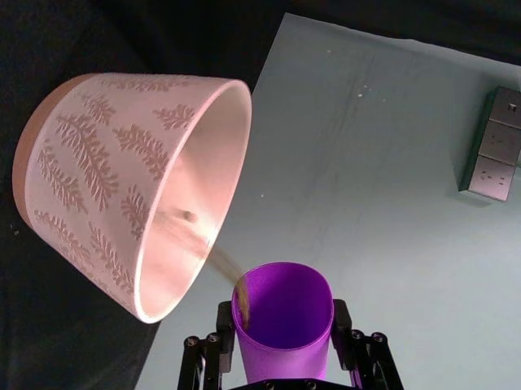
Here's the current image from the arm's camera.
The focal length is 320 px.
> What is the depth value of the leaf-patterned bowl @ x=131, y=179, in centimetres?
11.5
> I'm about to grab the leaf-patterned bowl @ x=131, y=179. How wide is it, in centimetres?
13.4
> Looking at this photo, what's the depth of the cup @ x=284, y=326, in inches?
6.9
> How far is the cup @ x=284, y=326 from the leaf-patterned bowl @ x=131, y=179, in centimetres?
11.4
